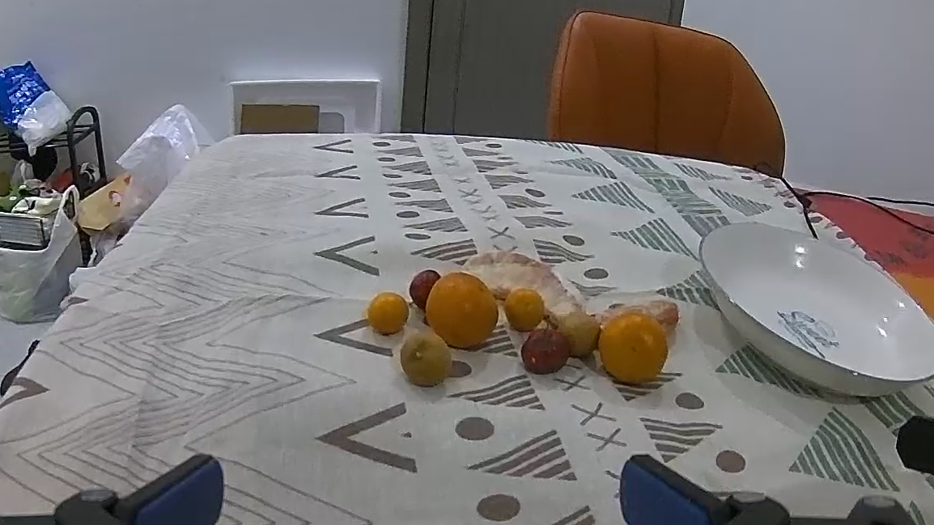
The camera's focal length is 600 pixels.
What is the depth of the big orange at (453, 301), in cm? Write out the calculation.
Real size ~ 4.1 cm
Edges: (435, 283), (488, 336)
Apparent size = sqrt((488 - 435)**2 + (336 - 283)**2) = 75 px
Distance = focal length * real size / apparent size = 600 * 4.1 / 75 = 32.8 cm
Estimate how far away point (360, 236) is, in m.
0.43
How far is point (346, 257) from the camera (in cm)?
40.5
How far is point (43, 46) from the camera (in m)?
1.52
